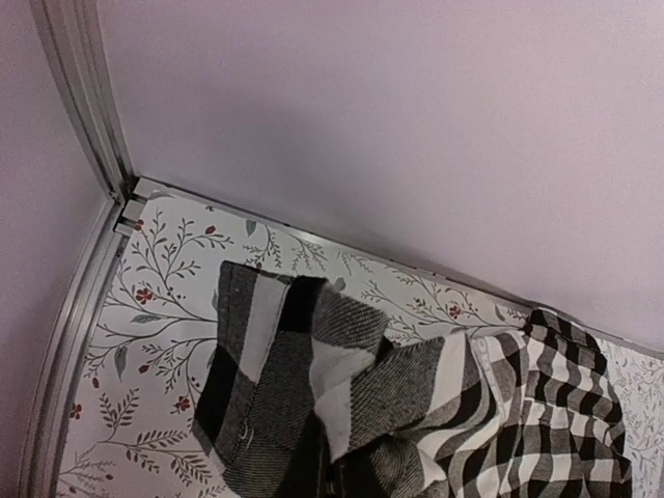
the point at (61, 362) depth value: 25.9 centimetres.
